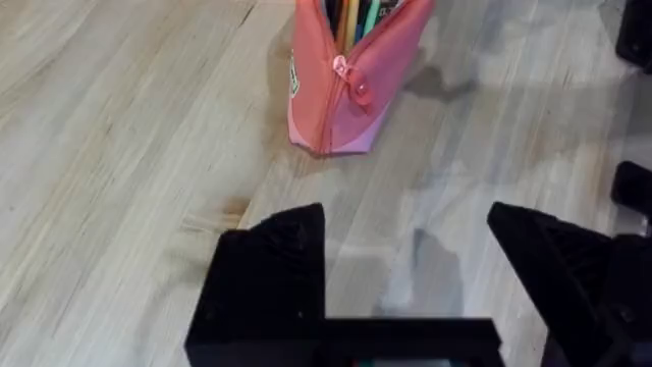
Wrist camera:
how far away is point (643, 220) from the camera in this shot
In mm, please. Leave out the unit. 364
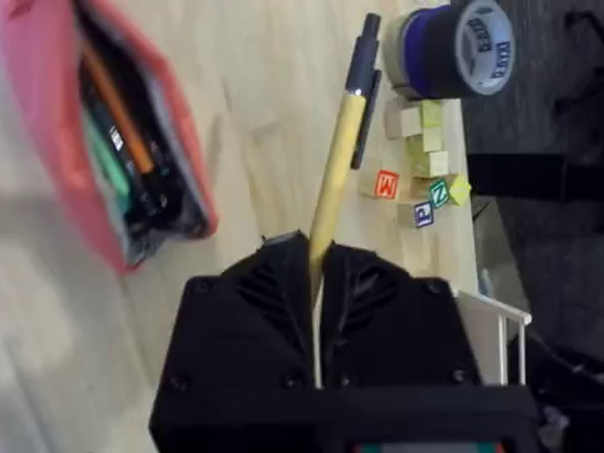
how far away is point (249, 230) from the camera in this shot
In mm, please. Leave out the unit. 457
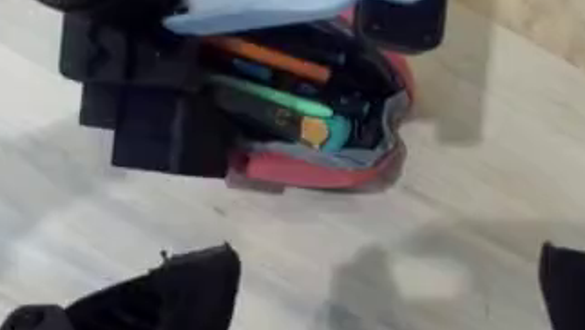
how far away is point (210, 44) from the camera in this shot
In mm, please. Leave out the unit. 456
